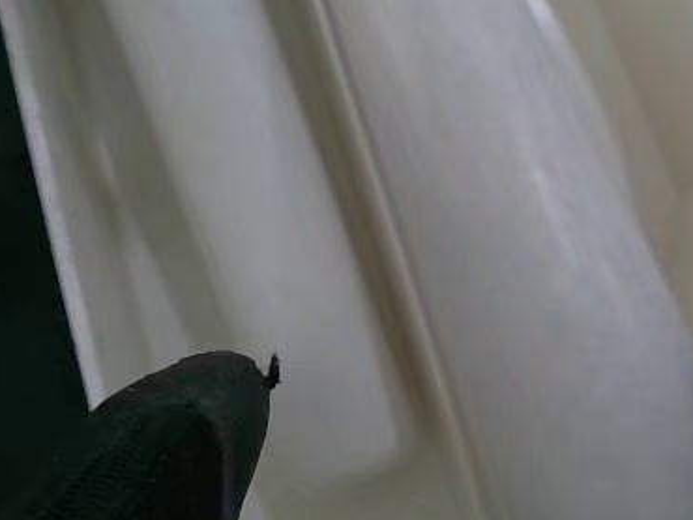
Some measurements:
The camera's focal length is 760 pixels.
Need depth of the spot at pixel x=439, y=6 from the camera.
95 millimetres from the camera.

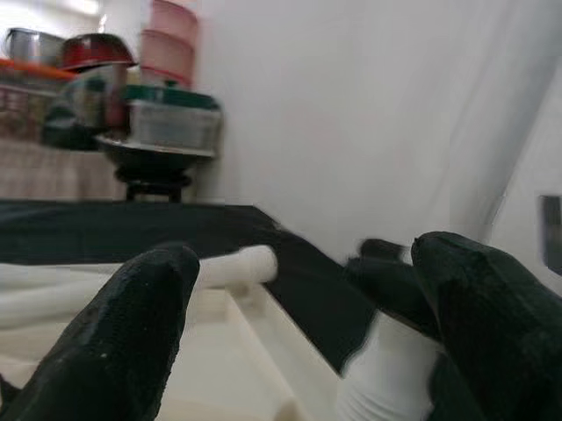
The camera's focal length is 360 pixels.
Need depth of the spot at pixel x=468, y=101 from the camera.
521 millimetres from the camera.

